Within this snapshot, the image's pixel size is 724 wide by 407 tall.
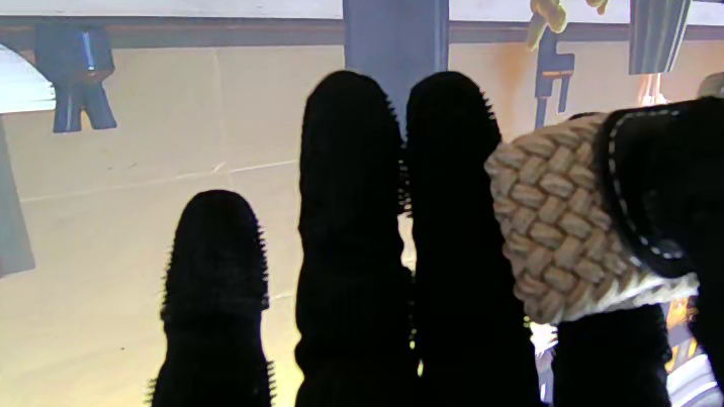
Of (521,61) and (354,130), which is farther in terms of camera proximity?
(521,61)

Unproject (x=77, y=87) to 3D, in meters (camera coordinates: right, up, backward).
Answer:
(-0.149, 0.063, -0.326)

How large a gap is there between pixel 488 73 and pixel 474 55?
2.2cm

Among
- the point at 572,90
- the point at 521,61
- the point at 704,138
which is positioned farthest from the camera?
the point at 572,90

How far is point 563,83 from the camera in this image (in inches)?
19.27

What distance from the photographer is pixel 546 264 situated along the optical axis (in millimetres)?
88

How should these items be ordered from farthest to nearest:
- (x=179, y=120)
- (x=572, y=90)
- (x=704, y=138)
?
1. (x=572, y=90)
2. (x=179, y=120)
3. (x=704, y=138)

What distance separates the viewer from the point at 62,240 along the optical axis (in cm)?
34.5

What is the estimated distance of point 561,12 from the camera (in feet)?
1.515

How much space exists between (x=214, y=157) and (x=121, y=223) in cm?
6.5

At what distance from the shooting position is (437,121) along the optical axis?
9.7 centimetres

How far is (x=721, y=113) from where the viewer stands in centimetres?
7.7

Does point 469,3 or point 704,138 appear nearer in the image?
point 704,138

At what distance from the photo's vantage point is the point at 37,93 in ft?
1.047

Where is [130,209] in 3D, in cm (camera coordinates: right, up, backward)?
(-13.3, -0.3, -35.7)

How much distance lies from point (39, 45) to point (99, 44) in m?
0.026

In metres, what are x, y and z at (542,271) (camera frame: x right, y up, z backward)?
(0.030, -0.011, -0.088)

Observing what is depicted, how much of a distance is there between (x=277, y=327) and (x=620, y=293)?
14.32 inches

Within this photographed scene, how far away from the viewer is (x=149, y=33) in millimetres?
333

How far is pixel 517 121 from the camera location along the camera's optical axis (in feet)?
1.563

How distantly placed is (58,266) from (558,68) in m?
0.405

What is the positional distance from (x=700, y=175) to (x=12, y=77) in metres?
0.331

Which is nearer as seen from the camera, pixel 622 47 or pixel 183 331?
pixel 183 331
